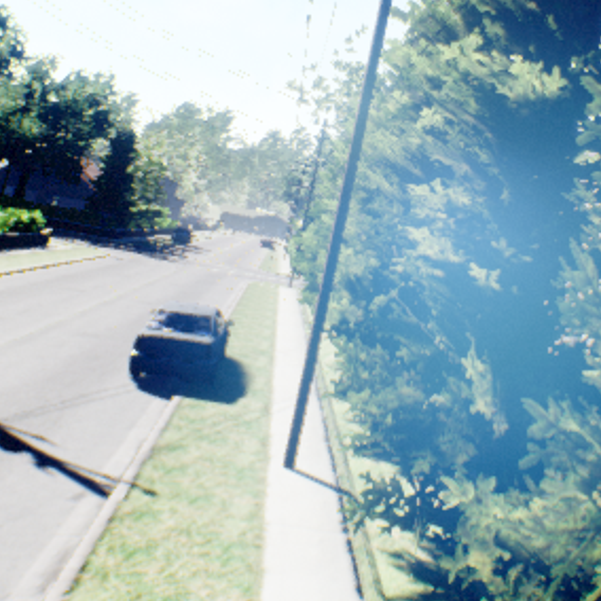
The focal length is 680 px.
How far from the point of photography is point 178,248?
2593 inches

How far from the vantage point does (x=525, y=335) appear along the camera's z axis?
9.18 metres

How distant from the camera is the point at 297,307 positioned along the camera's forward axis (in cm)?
3590

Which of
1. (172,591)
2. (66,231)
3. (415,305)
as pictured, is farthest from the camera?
(66,231)

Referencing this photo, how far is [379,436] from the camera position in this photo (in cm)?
1035

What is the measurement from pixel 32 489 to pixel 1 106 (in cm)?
5783

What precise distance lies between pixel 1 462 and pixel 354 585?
214 inches

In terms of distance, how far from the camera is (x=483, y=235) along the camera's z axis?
32.1ft

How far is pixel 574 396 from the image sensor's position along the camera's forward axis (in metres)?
9.32

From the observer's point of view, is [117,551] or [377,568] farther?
[377,568]

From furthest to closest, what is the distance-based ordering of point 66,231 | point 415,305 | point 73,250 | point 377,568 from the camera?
point 66,231
point 73,250
point 415,305
point 377,568

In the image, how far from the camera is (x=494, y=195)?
969 centimetres

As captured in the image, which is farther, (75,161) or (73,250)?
(75,161)

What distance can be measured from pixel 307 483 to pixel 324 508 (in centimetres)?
95

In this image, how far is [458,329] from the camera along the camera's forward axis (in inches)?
387

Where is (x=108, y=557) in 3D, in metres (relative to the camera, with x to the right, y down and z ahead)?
(-2.04, 2.72, 8.68)

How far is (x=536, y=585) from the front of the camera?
210 inches

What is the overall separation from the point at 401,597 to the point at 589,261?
5.94m

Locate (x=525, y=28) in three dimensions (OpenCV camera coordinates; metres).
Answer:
(3.13, -3.75, 8.55)

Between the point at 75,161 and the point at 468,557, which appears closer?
the point at 468,557

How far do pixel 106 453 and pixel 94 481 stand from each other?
1139mm

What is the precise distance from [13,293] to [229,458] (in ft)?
51.2

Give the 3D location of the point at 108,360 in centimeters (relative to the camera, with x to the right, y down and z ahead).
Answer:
(-457, 126, 1810)
